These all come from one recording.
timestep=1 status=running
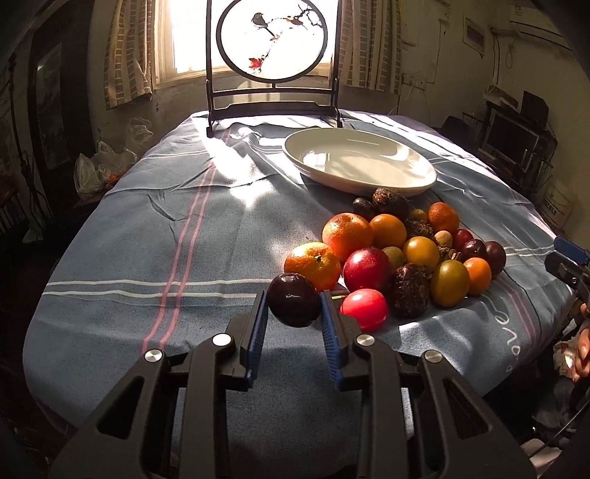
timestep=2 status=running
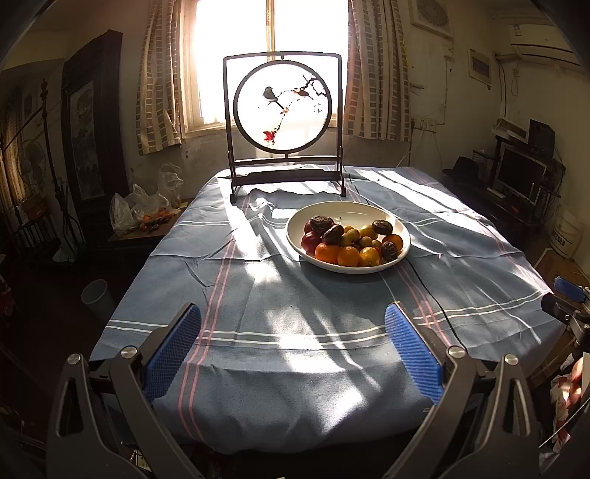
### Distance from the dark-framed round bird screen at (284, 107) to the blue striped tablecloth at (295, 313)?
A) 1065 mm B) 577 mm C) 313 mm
B)

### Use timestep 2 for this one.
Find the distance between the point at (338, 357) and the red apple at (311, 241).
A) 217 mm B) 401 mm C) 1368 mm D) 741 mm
A)

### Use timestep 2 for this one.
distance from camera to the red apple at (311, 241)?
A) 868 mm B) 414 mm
B)

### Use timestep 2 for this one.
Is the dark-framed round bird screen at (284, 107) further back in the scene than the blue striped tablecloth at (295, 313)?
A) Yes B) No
A)

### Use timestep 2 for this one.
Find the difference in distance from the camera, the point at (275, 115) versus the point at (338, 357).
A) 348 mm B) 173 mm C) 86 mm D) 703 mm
A)

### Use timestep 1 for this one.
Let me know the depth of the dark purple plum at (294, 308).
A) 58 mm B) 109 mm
B)

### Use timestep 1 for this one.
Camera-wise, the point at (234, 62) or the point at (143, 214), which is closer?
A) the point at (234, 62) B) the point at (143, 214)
B)

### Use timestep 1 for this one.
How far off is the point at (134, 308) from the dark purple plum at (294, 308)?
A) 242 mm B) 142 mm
B)

